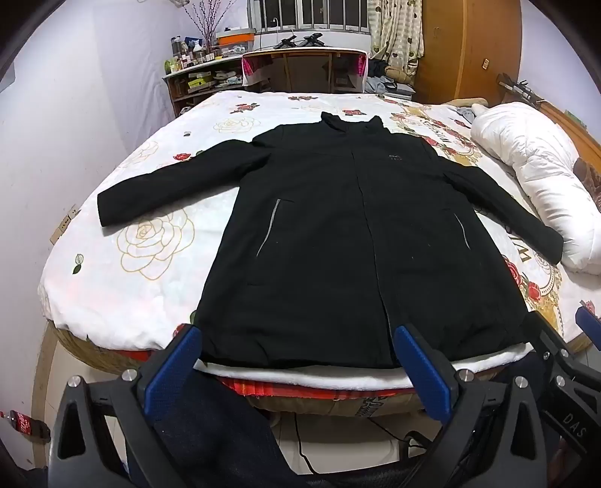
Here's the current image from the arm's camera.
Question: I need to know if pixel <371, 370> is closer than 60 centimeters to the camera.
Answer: Yes

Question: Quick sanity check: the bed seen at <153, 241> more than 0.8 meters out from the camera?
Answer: No

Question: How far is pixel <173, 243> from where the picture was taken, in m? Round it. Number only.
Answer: 0.39

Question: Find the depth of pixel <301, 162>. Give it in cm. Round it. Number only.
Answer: 50

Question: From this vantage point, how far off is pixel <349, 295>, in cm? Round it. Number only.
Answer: 29

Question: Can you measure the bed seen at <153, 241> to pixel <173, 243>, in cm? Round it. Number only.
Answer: 5

